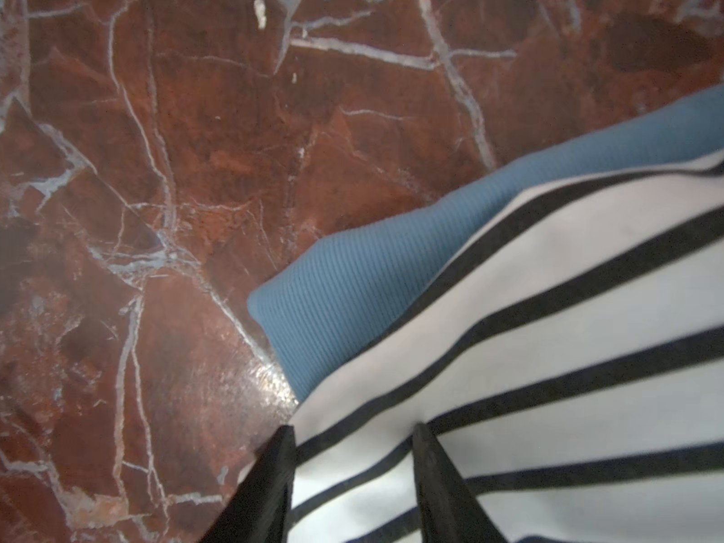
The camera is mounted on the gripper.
the spot at (x=170, y=175) depth: 0.11 m
depth to the spot at (x=468, y=62): 0.10 m
depth reading for the spot at (x=236, y=402): 0.12 m
lens-to-spot at (x=39, y=396) distance: 0.13 m
